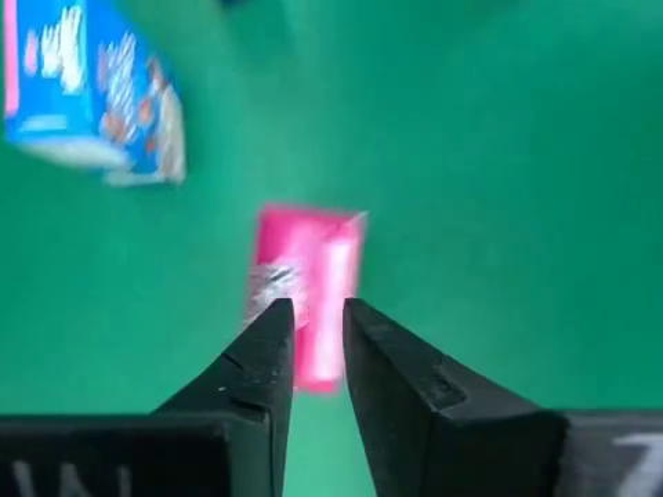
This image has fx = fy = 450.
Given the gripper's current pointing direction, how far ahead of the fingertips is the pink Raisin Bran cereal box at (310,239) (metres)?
0.072 m
